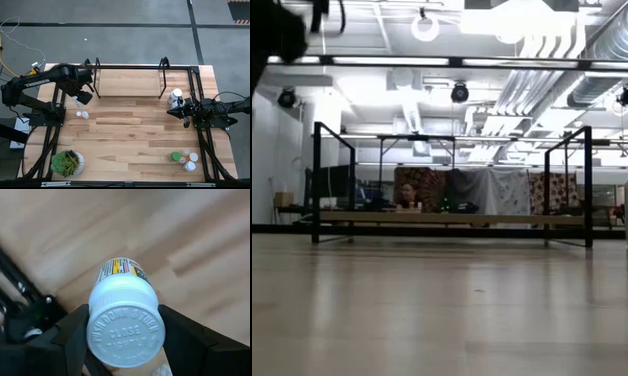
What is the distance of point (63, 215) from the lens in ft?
0.85

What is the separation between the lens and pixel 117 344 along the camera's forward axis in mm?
95

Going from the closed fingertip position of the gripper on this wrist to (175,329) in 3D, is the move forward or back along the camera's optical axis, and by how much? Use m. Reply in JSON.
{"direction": "back", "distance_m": 0.026}

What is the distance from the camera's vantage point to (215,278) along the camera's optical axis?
1.085ft

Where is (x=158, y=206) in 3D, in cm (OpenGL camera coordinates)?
(5.2, 12.1, -27.2)

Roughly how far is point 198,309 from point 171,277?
9.6cm

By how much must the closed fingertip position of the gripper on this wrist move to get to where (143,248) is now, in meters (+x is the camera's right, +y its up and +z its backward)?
(0.029, 0.079, -0.183)

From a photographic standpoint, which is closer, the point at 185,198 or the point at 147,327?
the point at 147,327

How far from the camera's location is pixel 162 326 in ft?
0.30

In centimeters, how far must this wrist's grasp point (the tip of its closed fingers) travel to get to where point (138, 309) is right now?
2.3

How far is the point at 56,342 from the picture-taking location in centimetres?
5.8

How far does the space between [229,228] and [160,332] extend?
286 millimetres

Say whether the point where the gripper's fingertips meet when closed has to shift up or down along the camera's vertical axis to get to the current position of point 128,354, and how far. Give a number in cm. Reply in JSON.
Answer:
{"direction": "down", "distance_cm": 2.1}

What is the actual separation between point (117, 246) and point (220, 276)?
0.20 metres

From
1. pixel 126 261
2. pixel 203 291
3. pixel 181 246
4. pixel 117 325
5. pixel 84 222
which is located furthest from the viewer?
pixel 203 291

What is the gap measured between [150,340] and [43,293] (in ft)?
0.87

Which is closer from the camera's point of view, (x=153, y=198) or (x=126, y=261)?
(x=126, y=261)

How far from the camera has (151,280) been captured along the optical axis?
31.7 centimetres

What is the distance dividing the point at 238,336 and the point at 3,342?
1.568 ft

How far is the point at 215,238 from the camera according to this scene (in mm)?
303

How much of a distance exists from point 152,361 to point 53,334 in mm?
372

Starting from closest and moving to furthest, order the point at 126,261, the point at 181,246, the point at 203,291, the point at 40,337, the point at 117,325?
the point at 40,337, the point at 117,325, the point at 126,261, the point at 181,246, the point at 203,291

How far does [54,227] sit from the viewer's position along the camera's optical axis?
263 millimetres

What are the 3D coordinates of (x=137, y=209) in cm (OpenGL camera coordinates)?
(2.0, 11.5, -27.0)

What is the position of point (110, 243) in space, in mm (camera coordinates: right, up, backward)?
(-26, 66, -283)

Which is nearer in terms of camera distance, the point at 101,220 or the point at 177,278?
the point at 101,220

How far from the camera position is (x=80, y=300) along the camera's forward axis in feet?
1.03
